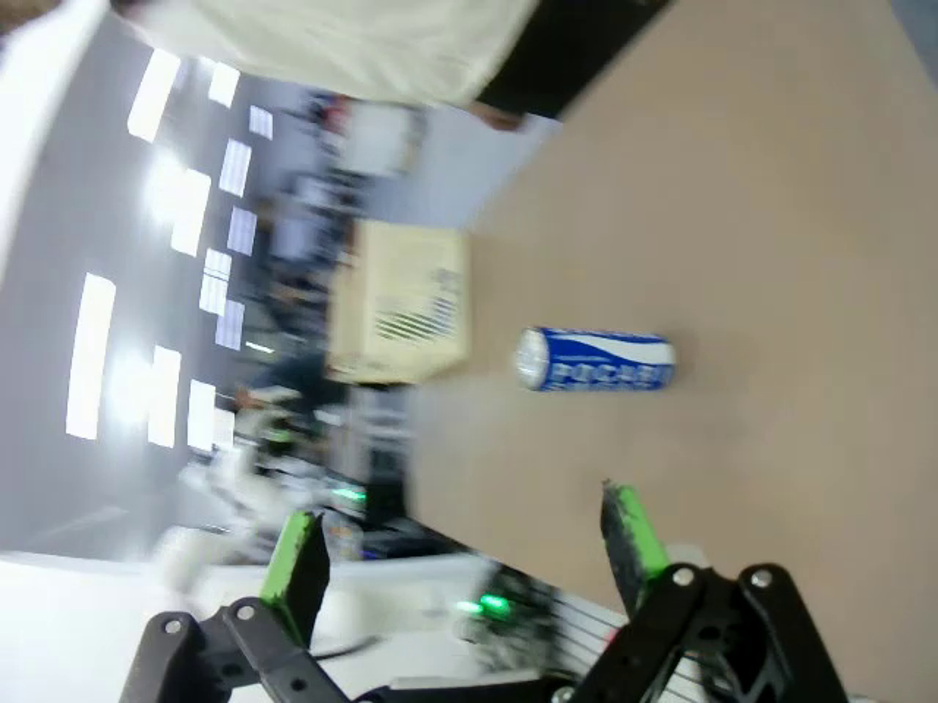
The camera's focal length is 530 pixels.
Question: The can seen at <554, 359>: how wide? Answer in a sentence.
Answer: The true width of the can seen at <554, 359> is 4.9 cm.

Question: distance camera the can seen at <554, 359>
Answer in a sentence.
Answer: Measured from the camera, the can seen at <554, 359> is 40.7 cm away.

